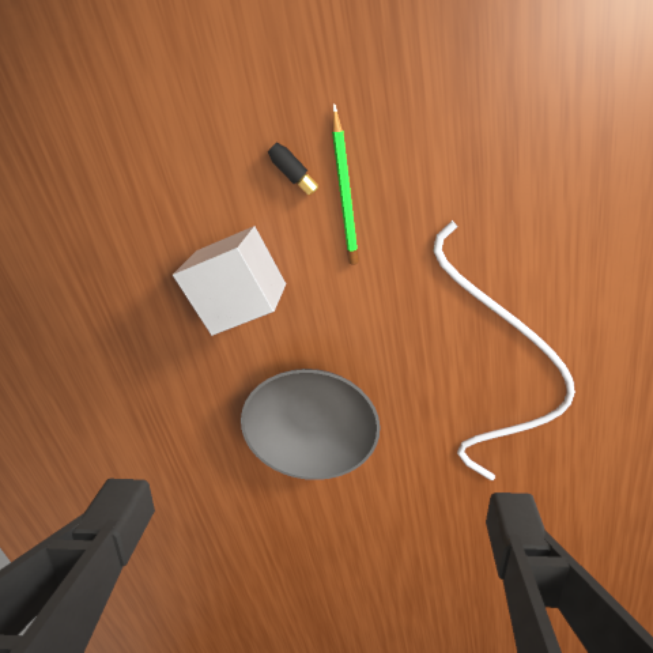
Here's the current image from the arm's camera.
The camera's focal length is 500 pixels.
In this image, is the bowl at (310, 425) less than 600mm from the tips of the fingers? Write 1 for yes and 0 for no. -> 1
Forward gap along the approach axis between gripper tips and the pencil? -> about 297mm
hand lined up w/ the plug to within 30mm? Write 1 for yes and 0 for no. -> 0
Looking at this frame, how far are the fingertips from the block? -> about 272mm
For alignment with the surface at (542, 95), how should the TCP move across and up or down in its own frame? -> right: 126mm and up: 74mm
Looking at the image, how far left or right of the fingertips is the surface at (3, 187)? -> left: 277mm
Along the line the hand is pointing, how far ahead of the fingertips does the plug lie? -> about 289mm
